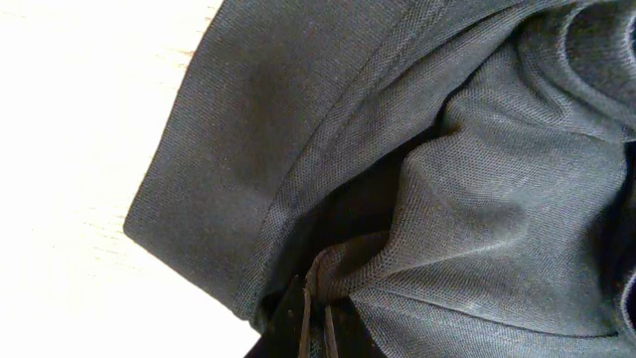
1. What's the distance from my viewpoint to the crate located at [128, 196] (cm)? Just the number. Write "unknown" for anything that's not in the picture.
unknown
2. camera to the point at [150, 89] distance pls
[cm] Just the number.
12.4
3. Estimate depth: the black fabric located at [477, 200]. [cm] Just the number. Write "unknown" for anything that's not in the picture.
11.1
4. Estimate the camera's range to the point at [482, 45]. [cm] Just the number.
10.5
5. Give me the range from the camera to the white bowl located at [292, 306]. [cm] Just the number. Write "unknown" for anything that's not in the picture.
unknown
